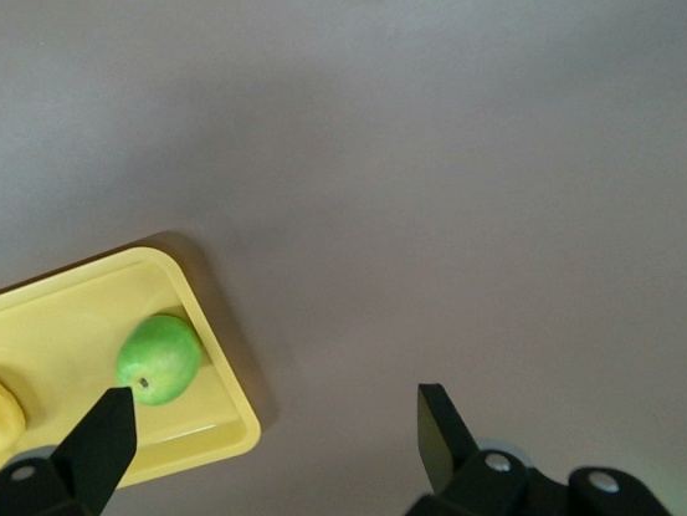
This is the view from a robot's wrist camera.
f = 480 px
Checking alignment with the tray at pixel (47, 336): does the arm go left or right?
Left.
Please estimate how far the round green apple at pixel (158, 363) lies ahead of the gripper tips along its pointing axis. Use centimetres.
26.9 cm.
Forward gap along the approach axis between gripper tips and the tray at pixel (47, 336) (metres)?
0.338 m.
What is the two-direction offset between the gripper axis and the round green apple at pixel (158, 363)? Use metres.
0.125 m to the left, 0.105 m down.
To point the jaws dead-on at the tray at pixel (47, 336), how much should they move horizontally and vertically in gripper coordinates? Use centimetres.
26.4 cm to the left, 10.4 cm down.
